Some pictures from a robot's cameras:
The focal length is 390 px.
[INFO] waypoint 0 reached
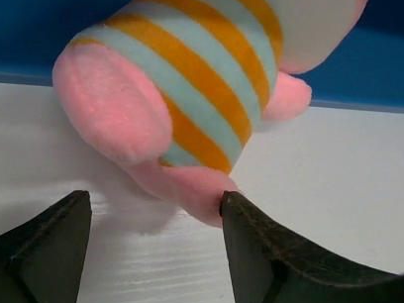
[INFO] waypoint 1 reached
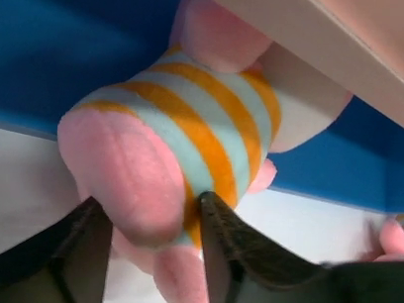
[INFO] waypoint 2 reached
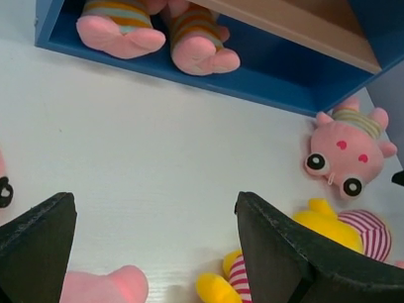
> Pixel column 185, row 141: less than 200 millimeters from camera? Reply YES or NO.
NO
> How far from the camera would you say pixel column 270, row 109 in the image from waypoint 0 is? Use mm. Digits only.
193
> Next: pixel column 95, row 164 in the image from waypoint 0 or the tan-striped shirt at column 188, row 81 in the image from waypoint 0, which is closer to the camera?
tan-striped shirt at column 188, row 81 in the image from waypoint 0
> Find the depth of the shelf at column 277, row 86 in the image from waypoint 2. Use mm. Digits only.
684
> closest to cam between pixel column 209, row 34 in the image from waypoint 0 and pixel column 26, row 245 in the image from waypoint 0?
pixel column 26, row 245 in the image from waypoint 0
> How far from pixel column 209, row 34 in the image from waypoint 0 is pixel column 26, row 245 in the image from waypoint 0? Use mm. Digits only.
95
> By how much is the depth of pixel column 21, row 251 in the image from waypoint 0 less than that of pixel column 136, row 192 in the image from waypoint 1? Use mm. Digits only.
30
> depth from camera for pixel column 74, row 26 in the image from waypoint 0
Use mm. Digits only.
178
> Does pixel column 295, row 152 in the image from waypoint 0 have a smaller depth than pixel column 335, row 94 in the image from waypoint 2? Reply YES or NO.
YES
